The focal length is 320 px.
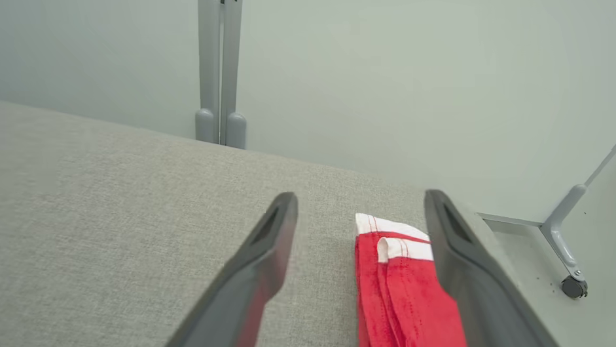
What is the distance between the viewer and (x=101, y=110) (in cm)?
70.2

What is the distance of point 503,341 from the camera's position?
0.059 m

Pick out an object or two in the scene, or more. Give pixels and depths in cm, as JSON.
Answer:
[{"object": "folded garment", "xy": [402, 320], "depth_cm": 20.3}, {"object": "caster leg", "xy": [569, 269], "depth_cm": 83.0}]

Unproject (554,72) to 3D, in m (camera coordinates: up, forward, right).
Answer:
(0.218, 0.627, 0.530)

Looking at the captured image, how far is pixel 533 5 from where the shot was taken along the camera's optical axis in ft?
1.838

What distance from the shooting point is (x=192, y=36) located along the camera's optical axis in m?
0.616

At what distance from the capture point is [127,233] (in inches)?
10.66

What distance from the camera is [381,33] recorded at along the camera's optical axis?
1.967 ft

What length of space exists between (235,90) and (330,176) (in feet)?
1.239

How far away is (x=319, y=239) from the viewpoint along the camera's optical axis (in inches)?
12.04

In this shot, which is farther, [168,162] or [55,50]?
[55,50]

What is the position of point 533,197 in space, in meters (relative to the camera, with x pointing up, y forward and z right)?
(-0.066, 0.819, 0.624)

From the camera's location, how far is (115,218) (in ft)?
0.918

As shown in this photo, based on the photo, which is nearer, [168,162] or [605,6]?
[168,162]

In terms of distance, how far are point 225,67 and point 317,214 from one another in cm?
43.5

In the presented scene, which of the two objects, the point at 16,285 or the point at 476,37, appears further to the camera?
the point at 476,37

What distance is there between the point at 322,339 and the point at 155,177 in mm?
218

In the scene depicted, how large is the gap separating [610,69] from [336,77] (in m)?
0.607
